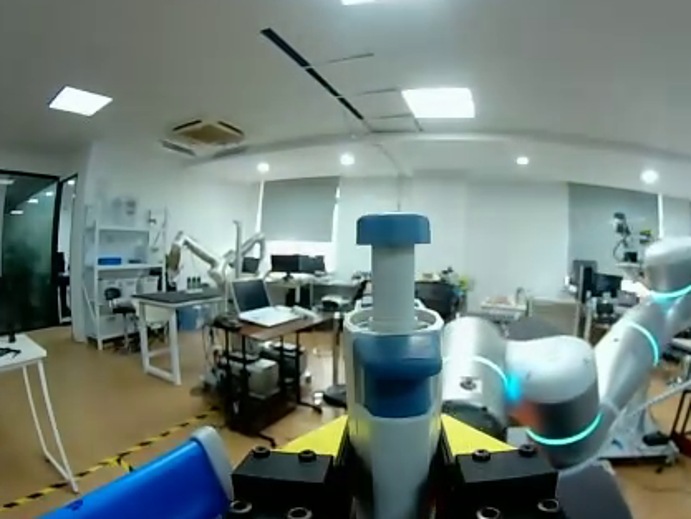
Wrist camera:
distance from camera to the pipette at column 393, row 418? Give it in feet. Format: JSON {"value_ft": 0.3}
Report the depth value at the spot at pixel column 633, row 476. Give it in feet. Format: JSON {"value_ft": 4.0}
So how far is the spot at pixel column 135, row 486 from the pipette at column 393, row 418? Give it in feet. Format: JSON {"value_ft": 0.7}
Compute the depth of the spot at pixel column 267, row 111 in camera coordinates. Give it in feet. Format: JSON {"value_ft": 11.1}
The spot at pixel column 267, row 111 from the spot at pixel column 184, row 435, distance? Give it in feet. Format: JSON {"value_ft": 9.9}
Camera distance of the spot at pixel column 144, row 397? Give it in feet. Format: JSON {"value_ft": 7.9}
